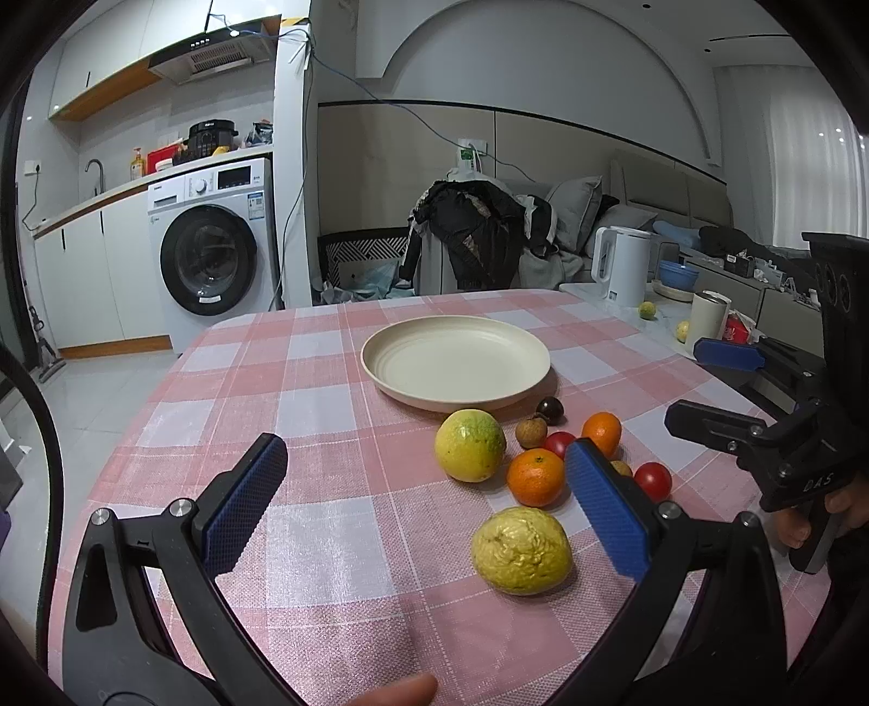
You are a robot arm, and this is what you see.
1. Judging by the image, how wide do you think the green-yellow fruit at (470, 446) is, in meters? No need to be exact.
0.05 meters
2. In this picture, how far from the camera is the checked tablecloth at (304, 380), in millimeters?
339 millimeters
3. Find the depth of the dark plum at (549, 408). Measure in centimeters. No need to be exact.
26 centimeters
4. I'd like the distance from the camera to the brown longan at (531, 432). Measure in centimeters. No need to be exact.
24 centimeters
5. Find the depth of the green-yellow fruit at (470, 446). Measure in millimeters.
201 millimeters
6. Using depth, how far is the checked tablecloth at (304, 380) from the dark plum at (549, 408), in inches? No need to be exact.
10 inches
